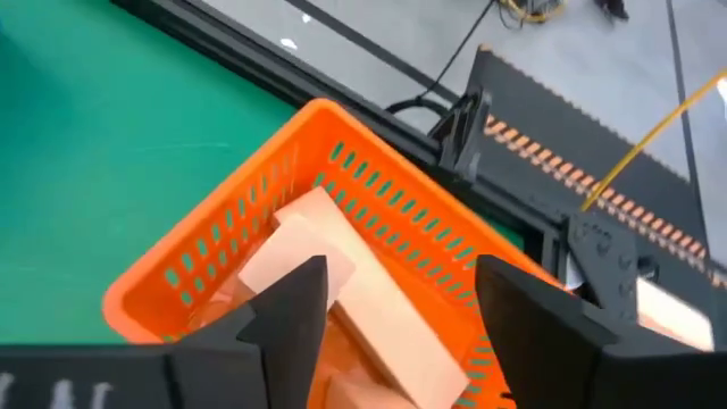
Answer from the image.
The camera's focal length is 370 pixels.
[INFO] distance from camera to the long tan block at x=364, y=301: 0.17 m.
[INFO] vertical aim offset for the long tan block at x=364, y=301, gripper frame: Down 0.04 m.
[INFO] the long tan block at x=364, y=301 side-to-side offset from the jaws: Left 0.01 m.
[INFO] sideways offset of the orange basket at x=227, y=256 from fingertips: Left 0.07 m.
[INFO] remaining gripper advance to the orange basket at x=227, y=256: 0.04 m.
